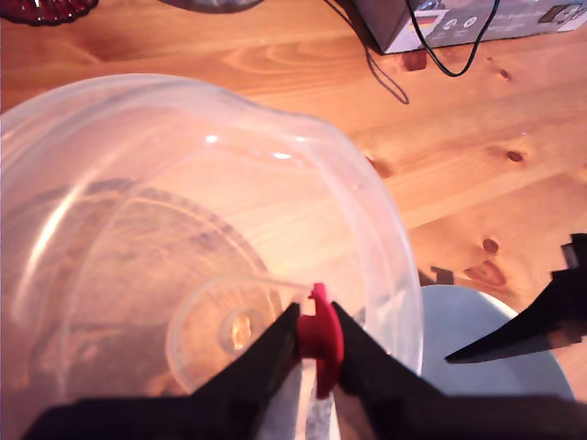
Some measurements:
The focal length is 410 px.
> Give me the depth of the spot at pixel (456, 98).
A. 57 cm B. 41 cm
B.
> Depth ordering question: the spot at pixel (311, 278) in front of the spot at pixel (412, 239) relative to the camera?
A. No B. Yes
B.
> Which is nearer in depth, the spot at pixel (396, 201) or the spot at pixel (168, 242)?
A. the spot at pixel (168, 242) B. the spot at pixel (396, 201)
A.
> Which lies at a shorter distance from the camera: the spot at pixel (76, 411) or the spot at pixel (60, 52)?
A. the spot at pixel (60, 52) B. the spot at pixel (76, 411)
B.
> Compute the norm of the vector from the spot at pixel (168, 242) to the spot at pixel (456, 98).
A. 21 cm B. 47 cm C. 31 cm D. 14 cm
C.
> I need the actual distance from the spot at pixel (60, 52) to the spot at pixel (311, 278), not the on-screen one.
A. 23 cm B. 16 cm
A.
